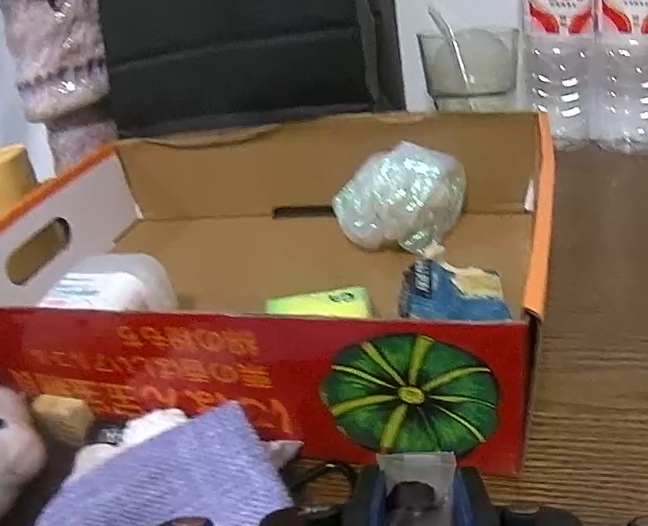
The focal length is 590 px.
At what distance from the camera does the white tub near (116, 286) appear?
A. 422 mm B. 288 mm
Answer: B
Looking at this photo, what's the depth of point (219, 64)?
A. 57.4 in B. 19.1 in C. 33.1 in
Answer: B
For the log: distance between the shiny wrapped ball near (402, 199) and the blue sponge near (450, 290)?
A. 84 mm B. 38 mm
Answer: A
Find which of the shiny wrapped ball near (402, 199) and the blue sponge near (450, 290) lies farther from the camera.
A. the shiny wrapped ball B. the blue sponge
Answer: A
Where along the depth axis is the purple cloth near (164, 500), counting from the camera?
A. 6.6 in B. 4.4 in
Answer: A
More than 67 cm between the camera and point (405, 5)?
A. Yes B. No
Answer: B
